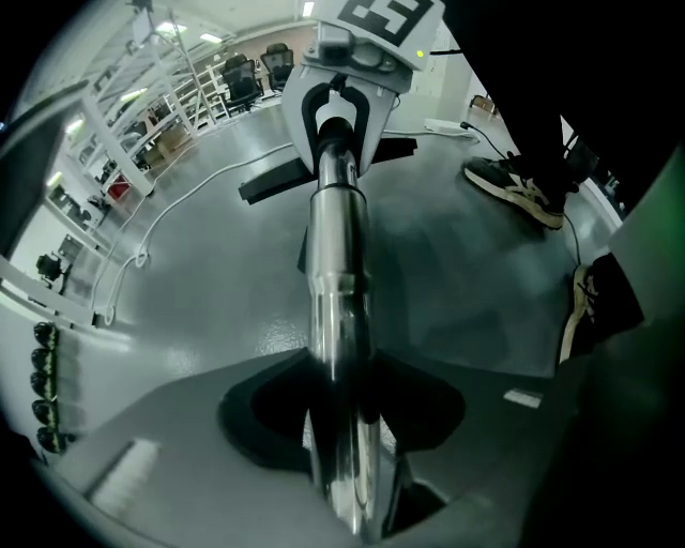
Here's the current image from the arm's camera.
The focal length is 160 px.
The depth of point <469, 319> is 17.7 cm.
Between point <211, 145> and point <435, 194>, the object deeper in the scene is point <211, 145>.
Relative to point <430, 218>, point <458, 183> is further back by 4.4 cm.
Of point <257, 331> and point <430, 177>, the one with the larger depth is point <430, 177>.
